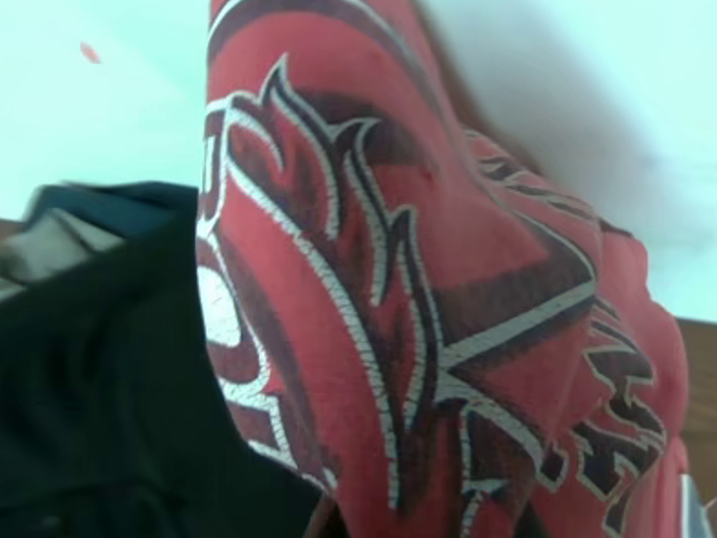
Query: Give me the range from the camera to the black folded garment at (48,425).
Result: 237 mm
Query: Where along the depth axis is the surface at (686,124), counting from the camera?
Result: 232 mm
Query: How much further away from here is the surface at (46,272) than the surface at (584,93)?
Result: 73 mm
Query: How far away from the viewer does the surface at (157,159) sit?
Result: 344 mm
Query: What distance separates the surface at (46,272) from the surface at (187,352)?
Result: 116 mm
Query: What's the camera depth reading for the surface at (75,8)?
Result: 261 mm
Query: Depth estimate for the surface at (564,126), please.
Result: 252 mm
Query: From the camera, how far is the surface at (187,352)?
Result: 233 mm
